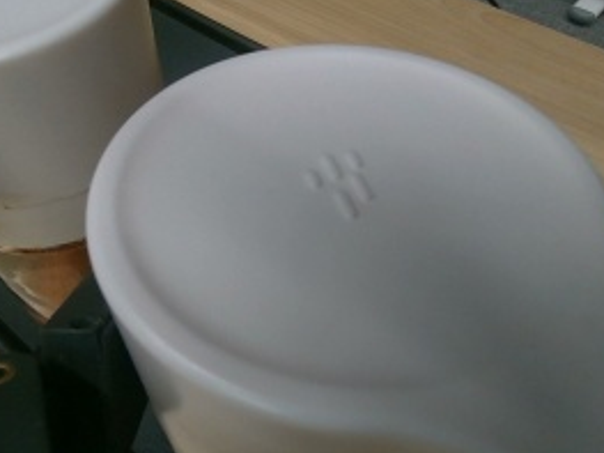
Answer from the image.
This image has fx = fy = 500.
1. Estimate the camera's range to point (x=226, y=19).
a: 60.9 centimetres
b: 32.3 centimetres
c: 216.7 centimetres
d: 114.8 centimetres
b
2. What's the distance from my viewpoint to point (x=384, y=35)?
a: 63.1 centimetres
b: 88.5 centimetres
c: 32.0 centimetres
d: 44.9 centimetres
c
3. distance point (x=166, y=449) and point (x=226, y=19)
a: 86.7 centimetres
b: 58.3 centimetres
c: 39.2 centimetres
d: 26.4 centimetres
d
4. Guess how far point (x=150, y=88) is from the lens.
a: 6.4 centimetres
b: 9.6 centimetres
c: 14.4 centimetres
b
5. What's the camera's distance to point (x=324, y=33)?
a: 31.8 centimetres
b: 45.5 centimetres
a
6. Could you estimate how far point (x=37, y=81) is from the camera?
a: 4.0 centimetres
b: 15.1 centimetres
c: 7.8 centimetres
c
